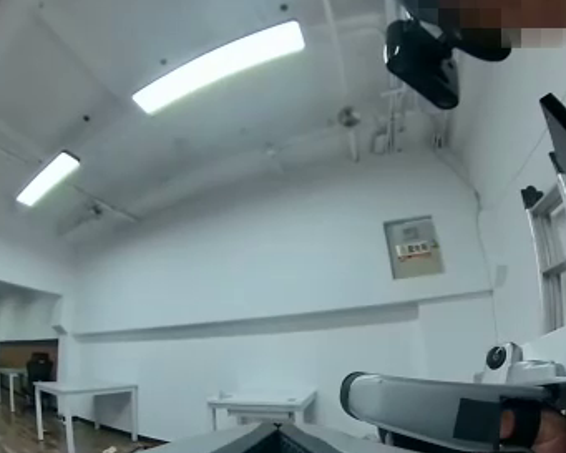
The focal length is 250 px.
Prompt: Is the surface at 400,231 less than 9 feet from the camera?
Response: yes

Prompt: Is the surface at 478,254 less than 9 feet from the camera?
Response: yes

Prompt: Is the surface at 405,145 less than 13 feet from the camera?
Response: yes

